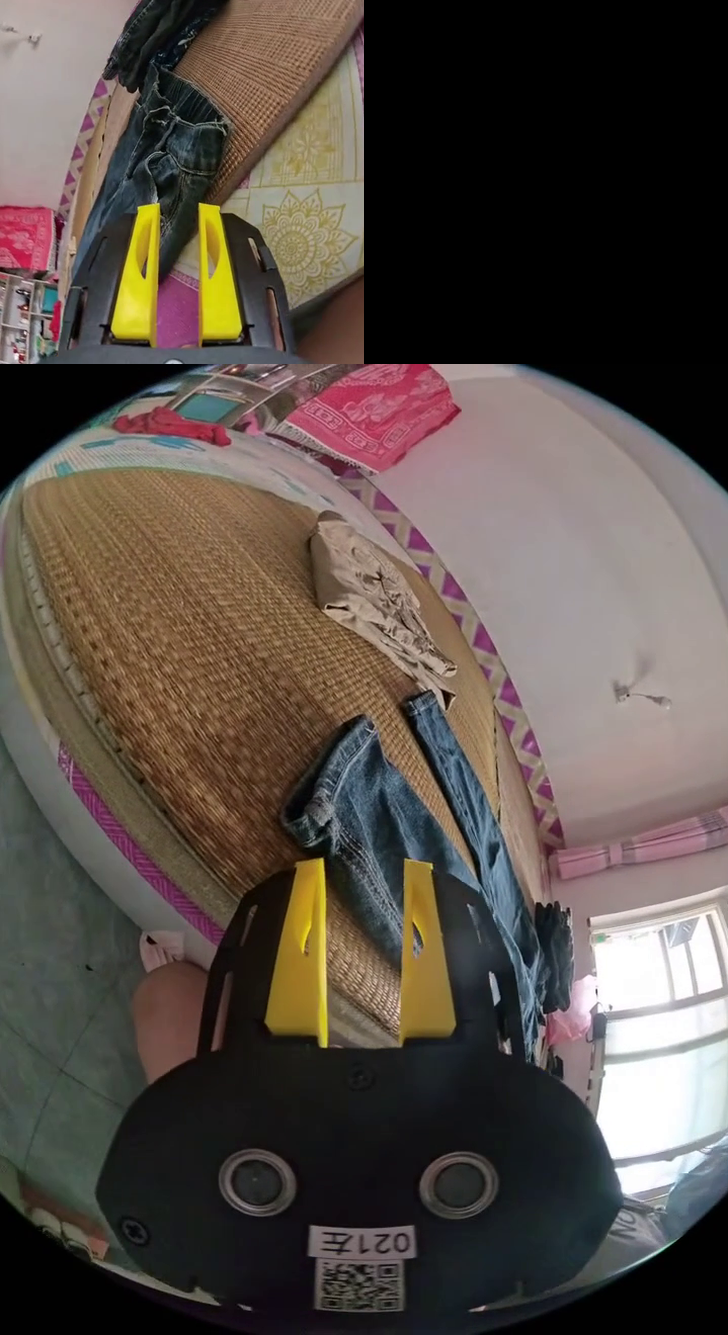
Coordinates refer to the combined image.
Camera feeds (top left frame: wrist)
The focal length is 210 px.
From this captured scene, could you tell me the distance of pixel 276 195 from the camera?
0.177m

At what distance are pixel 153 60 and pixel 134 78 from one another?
107mm

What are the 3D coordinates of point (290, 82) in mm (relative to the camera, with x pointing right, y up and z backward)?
(108, 102, -188)

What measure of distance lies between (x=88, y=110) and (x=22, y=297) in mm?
2510

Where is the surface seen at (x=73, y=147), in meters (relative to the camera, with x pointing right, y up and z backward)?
(-1.249, 0.419, -2.299)

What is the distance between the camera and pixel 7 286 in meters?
2.022

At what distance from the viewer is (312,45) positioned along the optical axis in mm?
172

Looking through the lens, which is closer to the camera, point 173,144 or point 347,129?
point 347,129

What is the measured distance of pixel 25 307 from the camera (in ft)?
6.573

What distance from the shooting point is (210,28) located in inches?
15.97

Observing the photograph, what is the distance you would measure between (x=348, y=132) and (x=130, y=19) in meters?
0.543

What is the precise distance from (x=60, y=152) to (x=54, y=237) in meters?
1.202

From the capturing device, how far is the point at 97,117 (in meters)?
2.093

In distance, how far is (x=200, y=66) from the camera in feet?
1.266

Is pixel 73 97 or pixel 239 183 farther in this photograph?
pixel 73 97

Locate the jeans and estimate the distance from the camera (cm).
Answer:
[171,156], 30.6 cm

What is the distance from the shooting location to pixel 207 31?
418 mm

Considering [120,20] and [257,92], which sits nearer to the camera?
[257,92]
